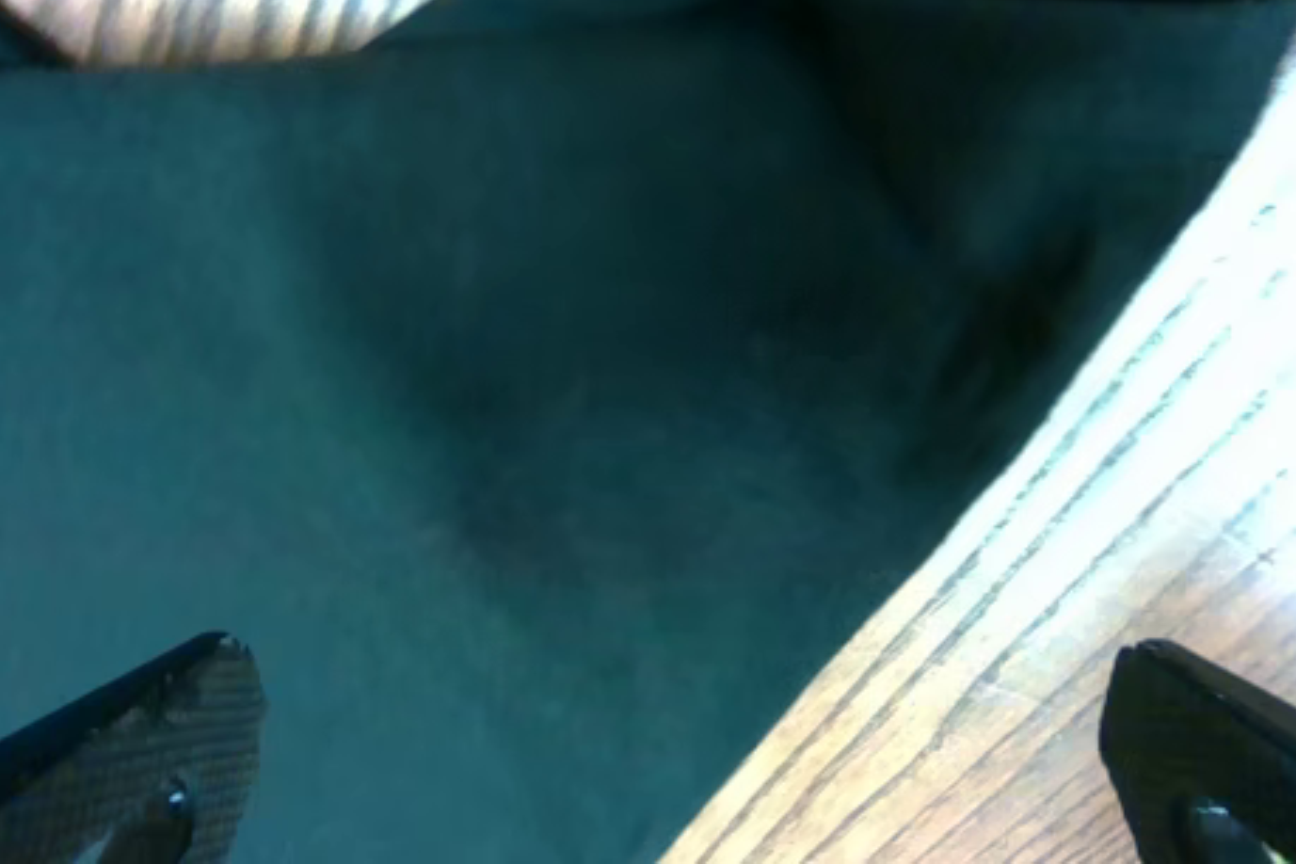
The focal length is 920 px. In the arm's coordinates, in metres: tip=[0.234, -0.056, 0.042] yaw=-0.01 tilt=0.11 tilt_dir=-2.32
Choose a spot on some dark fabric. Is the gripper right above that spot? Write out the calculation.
Dark fabric: at (478, 357)
Spot straight below the gripper: (707, 420)
Offset right in the image ≈ -0.034 m
Offset up in the image ≈ 0.010 m
Image right, in the arm's axes = (cos(yaw), sin(yaw)) = (cos(-0.01), sin(-0.01)) = (1.000, -0.010)
Image up, in the arm's axes = (-sin(yaw), cos(yaw)) = (0.010, 1.000)
Move = offset right · image right + offset up · image up = -0.034 · (1.000, -0.010) + 0.010 · (0.010, 1.000) = (-0.034, 0.010) m
New position = tip + move = (0.234, -0.056) + (-0.034, 0.010) = (0.200, -0.046) m
Length of the move = √((-0.034)² + 0.010²) = 0.035 m
Lined up (within 0.02 m)? 0.035 ≥ 0.02, so no
